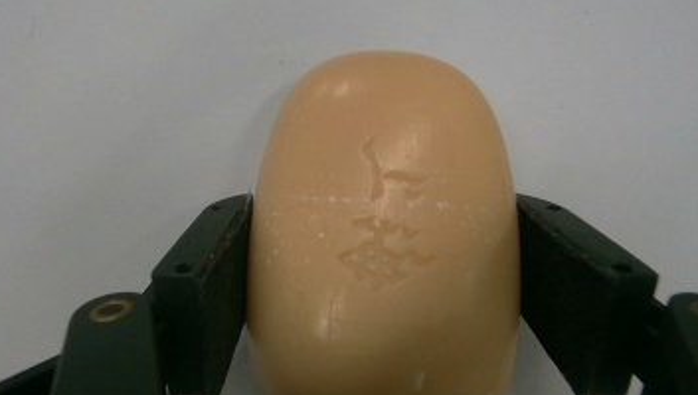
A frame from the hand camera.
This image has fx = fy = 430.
The spot at (169, 271) lies at roughly 6.5 cm from the camera.
The scene depth at the spot at (352, 168) is 7.9 cm.
The distance from the camera to the spot at (695, 243) is 11.1 cm.
The range from the camera to the spot at (697, 237) is 11.1 cm.
The distance from the camera to the spot at (192, 85) is 12.4 cm.
Straight-line distance, the spot at (665, 16) to the spot at (352, 168): 12.1 cm.
The spot at (665, 16) lies at roughly 13.3 cm from the camera.
The spot at (667, 228) lies at roughly 11.2 cm from the camera.
